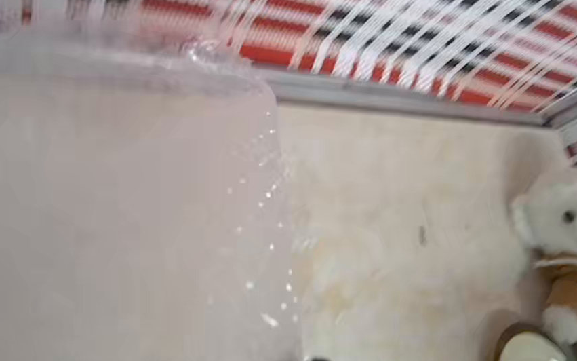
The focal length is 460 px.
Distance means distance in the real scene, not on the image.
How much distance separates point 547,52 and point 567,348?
14.54 inches

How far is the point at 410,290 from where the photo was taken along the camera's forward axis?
1.602 ft

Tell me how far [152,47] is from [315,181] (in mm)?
212

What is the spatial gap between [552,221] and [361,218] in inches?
10.43

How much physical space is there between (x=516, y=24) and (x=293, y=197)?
367 millimetres

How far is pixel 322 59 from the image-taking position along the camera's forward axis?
557 millimetres

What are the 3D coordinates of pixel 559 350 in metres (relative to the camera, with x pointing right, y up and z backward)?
(0.310, -0.179, -0.537)

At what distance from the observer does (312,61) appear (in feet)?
1.82

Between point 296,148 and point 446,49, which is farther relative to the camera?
point 446,49

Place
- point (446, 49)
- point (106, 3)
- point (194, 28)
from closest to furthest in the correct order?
point (106, 3) < point (194, 28) < point (446, 49)

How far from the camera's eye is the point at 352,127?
0.53 metres

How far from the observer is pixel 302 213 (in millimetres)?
456

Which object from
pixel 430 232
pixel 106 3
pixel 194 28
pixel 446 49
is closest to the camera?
pixel 106 3

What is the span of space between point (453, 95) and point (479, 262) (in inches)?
9.65

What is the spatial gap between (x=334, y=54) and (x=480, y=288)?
31.0 cm

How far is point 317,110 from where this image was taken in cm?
51.7

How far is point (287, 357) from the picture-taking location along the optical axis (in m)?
0.40

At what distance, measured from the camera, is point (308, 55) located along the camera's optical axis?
547mm

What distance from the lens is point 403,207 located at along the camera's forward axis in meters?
0.53

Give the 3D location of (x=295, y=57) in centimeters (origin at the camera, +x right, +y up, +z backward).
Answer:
(0.9, 14.1, -54.3)

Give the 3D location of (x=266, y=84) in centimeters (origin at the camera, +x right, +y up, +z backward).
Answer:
(-2.4, 10.2, -50.5)

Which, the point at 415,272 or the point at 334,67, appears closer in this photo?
the point at 415,272
